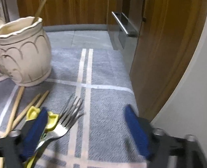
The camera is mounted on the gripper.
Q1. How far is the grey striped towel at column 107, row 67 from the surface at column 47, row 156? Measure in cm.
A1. Somewhere around 17.4 cm.

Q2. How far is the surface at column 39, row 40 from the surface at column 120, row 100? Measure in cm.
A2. Somewhere around 14.4 cm.

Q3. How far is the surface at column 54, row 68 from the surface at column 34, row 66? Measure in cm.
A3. Somewhere around 6.1 cm.

